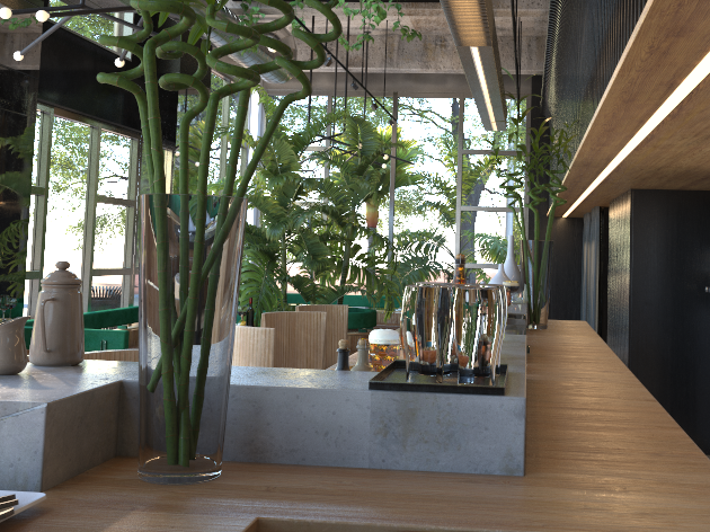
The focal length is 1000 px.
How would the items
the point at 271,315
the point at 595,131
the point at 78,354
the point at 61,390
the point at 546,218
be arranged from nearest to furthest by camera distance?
the point at 61,390, the point at 78,354, the point at 595,131, the point at 271,315, the point at 546,218

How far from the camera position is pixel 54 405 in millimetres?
1831

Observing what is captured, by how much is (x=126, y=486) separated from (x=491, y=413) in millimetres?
691

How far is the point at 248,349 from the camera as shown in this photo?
4637mm

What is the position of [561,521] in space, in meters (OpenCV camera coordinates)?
(0.34, 0.41, 1.65)

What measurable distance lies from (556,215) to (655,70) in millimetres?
10749

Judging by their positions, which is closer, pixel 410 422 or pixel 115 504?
pixel 115 504

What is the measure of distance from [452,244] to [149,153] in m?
12.5

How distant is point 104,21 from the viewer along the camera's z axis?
9.52 m

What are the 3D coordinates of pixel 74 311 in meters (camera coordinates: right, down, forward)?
(-0.63, 0.10, 2.33)

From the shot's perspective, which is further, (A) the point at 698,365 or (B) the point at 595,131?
(A) the point at 698,365

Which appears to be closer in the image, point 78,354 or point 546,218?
point 78,354

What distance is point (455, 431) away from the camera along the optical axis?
200 cm

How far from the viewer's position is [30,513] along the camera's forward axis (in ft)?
5.47

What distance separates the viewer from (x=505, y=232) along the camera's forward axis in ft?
46.5

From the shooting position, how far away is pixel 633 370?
7724mm

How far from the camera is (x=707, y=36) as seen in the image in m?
2.35

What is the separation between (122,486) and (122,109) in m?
8.45

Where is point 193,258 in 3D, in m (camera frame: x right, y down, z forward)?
(-0.29, -0.02, 1.83)

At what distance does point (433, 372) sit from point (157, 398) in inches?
22.0

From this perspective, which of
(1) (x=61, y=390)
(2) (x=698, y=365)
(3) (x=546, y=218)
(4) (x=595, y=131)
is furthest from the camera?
(3) (x=546, y=218)

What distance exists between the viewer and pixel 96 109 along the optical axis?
931 centimetres

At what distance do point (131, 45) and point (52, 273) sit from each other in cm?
64
